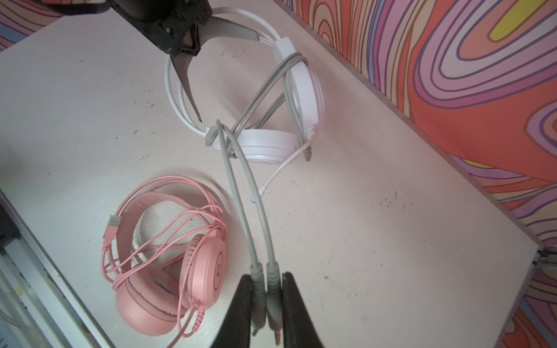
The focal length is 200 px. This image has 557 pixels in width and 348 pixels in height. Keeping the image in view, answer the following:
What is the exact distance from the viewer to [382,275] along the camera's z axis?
1.260 ft

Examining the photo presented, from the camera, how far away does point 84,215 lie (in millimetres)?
361

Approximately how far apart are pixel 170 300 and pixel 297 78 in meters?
0.321

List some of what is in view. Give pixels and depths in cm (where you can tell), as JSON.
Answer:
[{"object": "pink USB plug", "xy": [110, 229], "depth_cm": 30.3}, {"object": "pink cable", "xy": [211, 224]}, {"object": "grey cable", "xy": [238, 205]}, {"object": "thin white mic boom", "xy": [280, 168]}]

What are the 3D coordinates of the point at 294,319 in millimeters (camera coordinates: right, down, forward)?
(9, 44, 63)

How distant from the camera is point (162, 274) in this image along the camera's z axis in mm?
334

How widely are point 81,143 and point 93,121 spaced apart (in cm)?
4.8

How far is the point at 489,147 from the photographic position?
41.6 centimetres

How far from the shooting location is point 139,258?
35.5 centimetres

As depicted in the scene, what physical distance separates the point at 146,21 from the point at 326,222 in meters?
0.393

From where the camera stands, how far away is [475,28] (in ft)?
1.078

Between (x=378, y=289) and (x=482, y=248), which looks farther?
(x=482, y=248)

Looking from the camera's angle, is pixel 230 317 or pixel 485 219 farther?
pixel 485 219

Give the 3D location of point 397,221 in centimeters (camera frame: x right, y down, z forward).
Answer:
(27.6, 9.7, 41.2)

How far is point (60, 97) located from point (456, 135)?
0.870 meters

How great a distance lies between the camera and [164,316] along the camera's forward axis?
0.864 ft

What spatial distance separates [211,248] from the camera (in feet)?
0.952

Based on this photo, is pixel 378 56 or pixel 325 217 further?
pixel 378 56
